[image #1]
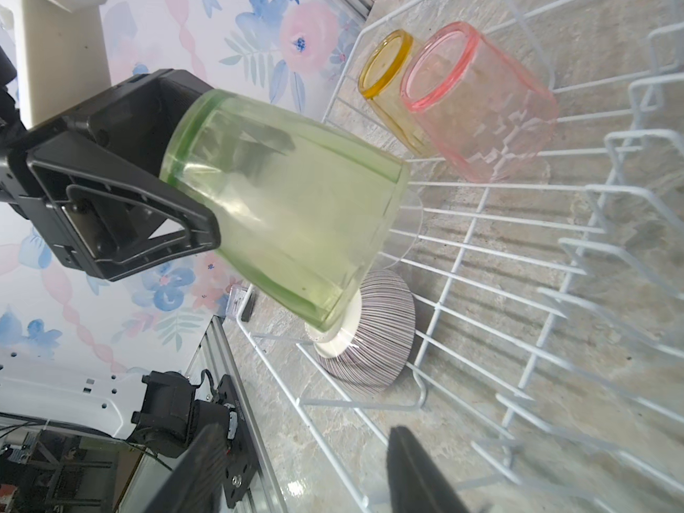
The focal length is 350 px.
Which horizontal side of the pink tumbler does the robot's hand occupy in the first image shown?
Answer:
Left
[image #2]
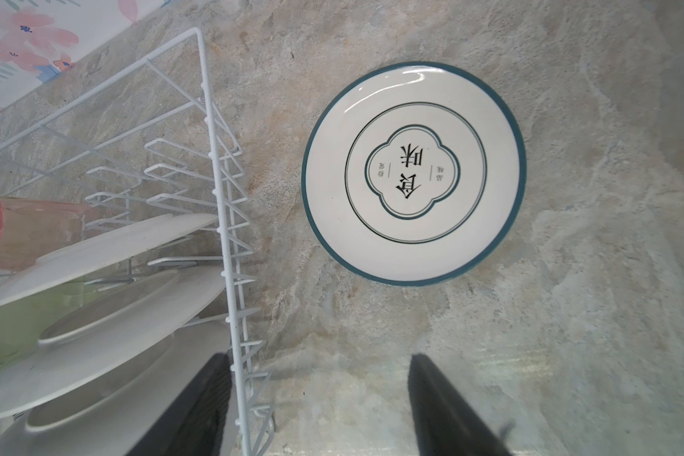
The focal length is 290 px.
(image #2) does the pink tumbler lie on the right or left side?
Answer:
Left
